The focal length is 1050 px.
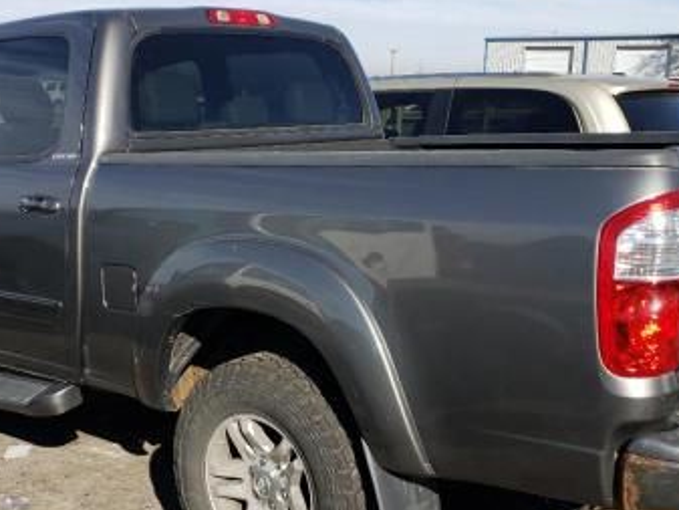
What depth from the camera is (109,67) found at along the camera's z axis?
13.3ft

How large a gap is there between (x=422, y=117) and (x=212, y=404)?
4.77m

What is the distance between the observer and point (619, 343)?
105 inches

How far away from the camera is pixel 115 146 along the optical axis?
3.98 meters

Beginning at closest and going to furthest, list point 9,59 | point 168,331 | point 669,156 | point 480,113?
point 669,156 → point 168,331 → point 9,59 → point 480,113

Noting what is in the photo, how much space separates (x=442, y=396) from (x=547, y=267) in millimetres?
502

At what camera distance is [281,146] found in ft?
14.9

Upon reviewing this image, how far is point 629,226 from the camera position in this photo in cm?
262

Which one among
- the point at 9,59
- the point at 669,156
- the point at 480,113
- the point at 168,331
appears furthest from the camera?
the point at 480,113

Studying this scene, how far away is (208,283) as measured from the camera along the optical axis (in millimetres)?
3439

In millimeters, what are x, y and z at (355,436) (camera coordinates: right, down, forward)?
(52, 586, 3359)

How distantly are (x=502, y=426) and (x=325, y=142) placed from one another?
87.0 inches

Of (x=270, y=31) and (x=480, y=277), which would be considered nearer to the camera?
(x=480, y=277)

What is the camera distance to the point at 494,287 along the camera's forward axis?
2805 mm

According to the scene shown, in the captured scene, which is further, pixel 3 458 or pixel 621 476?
pixel 3 458

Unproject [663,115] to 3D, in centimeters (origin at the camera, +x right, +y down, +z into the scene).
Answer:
(217, -92, 722)

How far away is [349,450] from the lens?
3.30 m

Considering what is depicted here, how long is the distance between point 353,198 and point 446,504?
6.05 ft

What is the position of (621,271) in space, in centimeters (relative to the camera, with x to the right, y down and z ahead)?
(70, 4, 263)

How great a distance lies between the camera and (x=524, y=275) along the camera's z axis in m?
2.76

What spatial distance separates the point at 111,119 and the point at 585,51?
4834 centimetres

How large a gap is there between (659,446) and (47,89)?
110 inches

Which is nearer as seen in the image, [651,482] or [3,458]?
[651,482]
